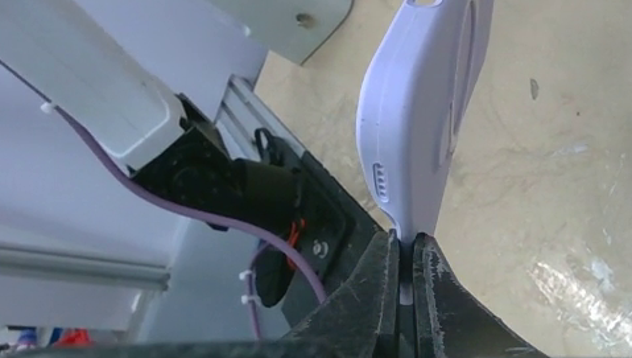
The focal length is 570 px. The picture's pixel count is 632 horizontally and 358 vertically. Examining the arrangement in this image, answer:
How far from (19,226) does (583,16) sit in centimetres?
71.9

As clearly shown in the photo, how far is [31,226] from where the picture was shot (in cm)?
78.7

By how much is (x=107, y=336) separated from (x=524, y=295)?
101.5 cm

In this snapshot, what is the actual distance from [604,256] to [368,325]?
22.6 centimetres

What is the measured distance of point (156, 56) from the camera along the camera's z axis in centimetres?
74.8

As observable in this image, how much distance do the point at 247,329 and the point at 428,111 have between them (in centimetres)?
49.6

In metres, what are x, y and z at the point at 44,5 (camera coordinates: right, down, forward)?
(-0.165, -0.107, 0.384)

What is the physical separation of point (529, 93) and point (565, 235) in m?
0.093

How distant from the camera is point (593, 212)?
0.277m

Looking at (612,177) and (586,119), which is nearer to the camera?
(612,177)

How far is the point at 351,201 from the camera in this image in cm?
47.9

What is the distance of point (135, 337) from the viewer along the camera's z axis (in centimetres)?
94.0

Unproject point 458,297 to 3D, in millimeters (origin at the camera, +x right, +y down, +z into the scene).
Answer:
(25, 21, 97)

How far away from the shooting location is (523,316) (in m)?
0.303

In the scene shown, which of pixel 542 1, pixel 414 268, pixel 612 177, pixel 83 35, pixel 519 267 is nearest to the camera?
pixel 414 268

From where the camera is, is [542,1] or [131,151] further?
[131,151]

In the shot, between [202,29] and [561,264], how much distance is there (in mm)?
584

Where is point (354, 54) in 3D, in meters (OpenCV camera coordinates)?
(0.037, -0.115, 0.532)

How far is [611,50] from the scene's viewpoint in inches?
11.27

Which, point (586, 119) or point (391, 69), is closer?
point (391, 69)

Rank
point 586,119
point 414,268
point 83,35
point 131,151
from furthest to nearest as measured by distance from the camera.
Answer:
point 131,151
point 83,35
point 586,119
point 414,268

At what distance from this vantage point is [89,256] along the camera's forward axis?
802 millimetres

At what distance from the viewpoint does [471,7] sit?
15.6 cm
